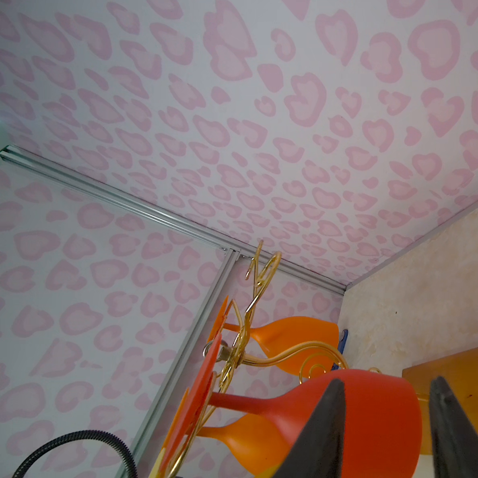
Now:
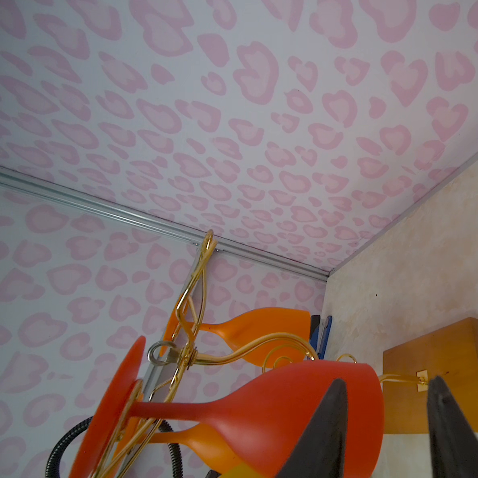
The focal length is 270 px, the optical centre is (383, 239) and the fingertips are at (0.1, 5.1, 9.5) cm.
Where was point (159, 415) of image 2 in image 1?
[231, 406]
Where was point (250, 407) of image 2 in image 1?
[302, 407]
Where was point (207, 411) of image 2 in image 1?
[268, 407]
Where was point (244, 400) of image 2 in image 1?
[296, 400]
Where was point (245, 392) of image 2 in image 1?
[297, 393]
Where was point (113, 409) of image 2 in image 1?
[201, 395]
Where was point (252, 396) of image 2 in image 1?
[303, 397]
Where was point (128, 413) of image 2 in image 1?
[209, 400]
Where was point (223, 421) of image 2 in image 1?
[281, 417]
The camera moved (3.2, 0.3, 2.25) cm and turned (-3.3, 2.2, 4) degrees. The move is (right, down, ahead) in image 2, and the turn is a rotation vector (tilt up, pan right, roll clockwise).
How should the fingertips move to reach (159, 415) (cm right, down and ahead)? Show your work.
In image 1: (231, 406)
Lens distortion: small
Without the rotation = (231, 406) rotated by (3.3, -2.2, -4) degrees = (234, 399)
Parallax in x = 234 − 159 = 75 px
Pixels from centre = 234 − 383 = -149 px
Depth = (focal length × move right − pixels from centre × move ahead) ÷ parallax = (270 × 3.2 − (-149) × 2.25) ÷ 75 = (864 − (-335.25)) ÷ 75 = 1199.25 ÷ 75 = 16.0 cm
Right of the camera ≈ -13.3 cm
Down from the camera ≈ 9.8 cm
From the fingertips = (right, down, depth) − fingertips = (-13.3, 9.8, 16.0) − (0.1, 5.1, 9.5) = (-13.4, 4.7, 6.5) cm
Is that point where the fingertips would close? no
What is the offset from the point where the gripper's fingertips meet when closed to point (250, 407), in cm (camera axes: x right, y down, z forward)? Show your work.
In image 1: (302, 407)
Lens distortion: small
Without the rotation = (302, 407) rotated by (3.3, -2.2, -4) degrees = (305, 393)
Parallax in x = 305 − 250 = 55 px
Pixels from centre = 305 − 383 = -78 px
Depth = (focal length × move right − pixels from centre × move ahead) ÷ parallax = (270 × 3.2 − (-78) × 2.25) ÷ 55 = (864 − (-175.5)) ÷ 55 = 1039.5 ÷ 55 = 18.9 cm
Right of the camera ≈ -9.3 cm
Down from the camera ≈ 11.0 cm
From the fingertips = (right, down, depth) − fingertips = (-9.3, 11.0, 18.9) − (0.1, 5.1, 9.5) = (-9.4, 5.9, 9.4) cm
Is that point where the fingertips would close? no
